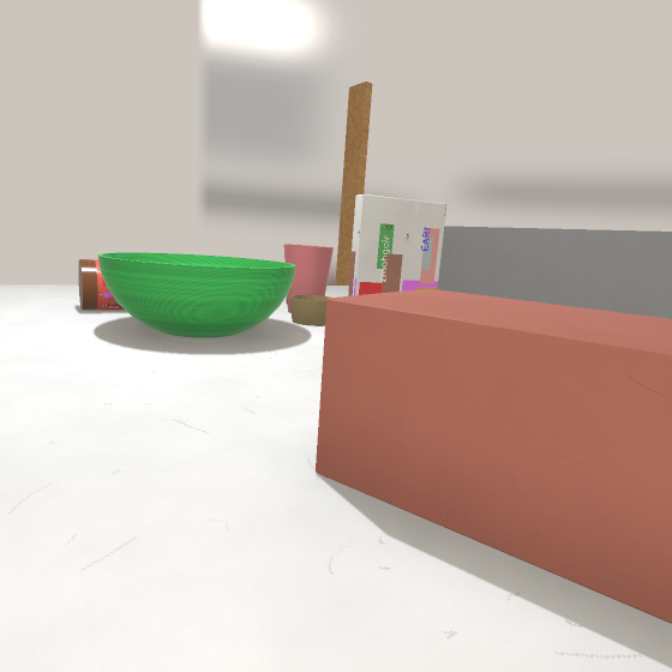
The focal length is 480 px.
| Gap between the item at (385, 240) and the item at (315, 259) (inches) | 1.5 |
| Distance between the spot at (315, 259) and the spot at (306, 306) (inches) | 3.5 |
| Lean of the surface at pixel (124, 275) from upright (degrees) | 10 |
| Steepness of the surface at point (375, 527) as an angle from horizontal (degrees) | 0 |
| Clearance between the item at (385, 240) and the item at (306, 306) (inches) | 0.9 |
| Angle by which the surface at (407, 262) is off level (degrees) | 90 |
